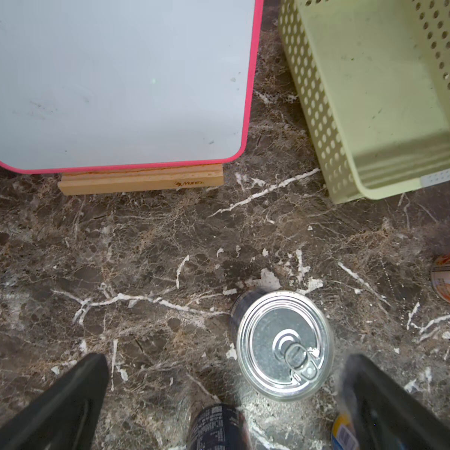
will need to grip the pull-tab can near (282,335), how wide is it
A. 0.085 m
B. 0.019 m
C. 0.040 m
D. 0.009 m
A

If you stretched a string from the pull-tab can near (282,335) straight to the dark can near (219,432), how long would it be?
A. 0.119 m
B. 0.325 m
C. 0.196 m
A

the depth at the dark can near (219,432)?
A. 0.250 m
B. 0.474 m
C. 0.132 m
A

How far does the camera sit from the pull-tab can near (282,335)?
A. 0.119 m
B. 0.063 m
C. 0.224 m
C

